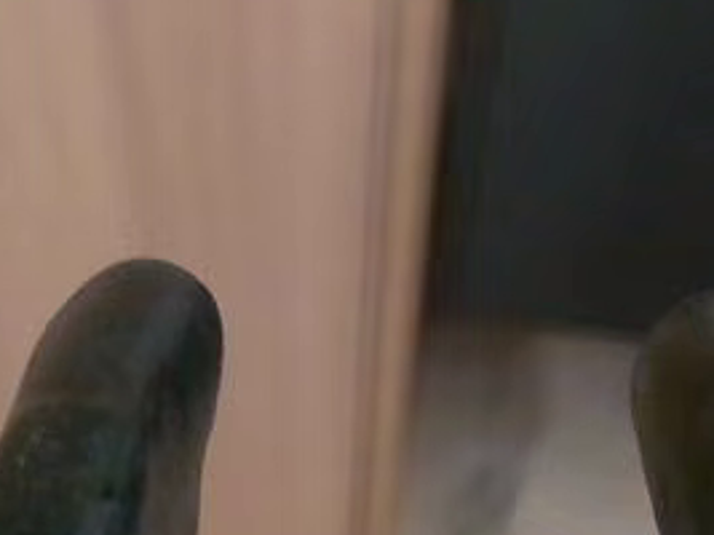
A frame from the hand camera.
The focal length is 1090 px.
1. Between the point at column 327, row 381 and the point at column 151, row 89, which is at greater depth? Format: JSON
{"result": "point at column 327, row 381"}
2. Between the point at column 263, row 212 and the point at column 661, row 394, which is at greater depth? Format: JSON
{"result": "point at column 263, row 212"}
3. Between the point at column 439, row 509 and the point at column 33, row 159, which is at greater depth? Format: JSON
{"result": "point at column 439, row 509"}
4. Find the depth of the point at column 201, row 322. I need it in m. Format: JSON
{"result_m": 0.102}
